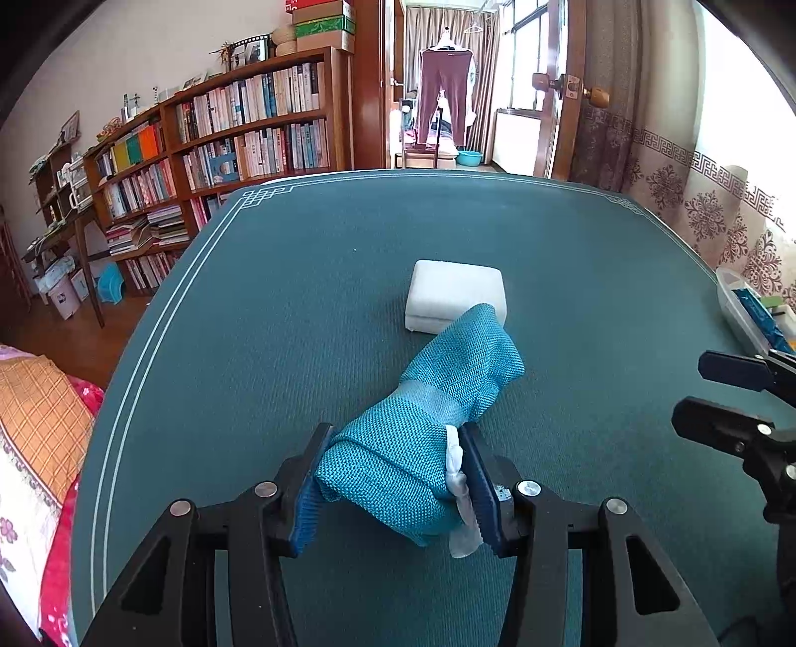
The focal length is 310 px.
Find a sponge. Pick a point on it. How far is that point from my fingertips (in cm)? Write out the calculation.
Where the fingertips would meet: pixel (400, 429), depth ≈ 13.1 cm
Sponge: pixel (454, 293), depth ≈ 17.9 cm
Forward = object depth − fingertip depth = 17.9 − 13.1 = 4.8 cm
Right of the fingertips ≈ 3.3 cm
Down from the fingertips ≈ -6.8 cm
Straight-line distance = √(forward² + right² + down²) = √(4.8² + 3.3² + (-6.8)²) = 9.0 cm
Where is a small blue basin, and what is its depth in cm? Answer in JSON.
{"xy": [468, 158], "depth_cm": 330.9}
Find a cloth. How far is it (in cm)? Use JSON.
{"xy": [423, 423], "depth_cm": 10.6}
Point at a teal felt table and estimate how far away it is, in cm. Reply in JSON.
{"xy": [308, 298], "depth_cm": 21.9}
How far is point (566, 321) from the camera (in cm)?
20.6
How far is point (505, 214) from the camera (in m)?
0.325
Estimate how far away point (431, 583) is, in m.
0.101
